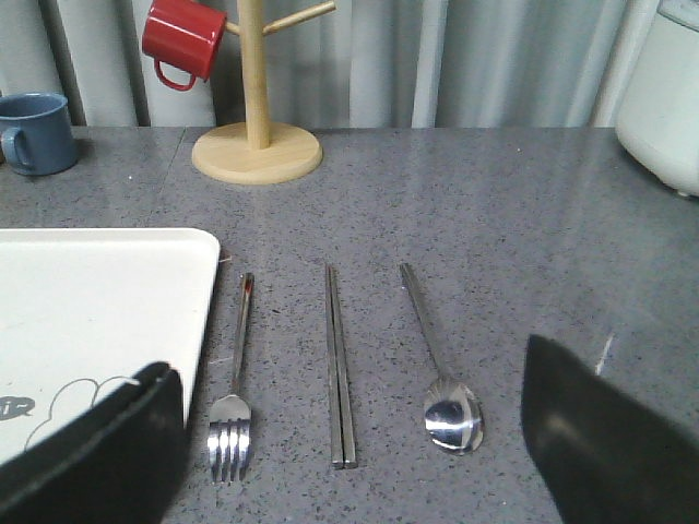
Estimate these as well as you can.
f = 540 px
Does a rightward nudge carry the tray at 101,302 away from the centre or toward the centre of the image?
toward the centre

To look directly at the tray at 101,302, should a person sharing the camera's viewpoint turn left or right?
left

